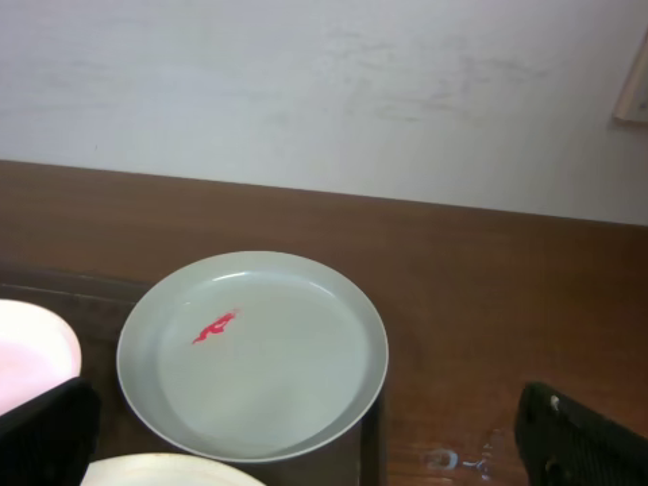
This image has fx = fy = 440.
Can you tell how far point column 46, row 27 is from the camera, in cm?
53.9 cm.
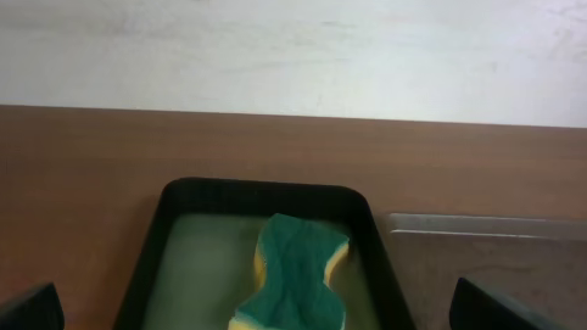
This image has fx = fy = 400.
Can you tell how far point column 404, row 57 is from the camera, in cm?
61.8 cm.
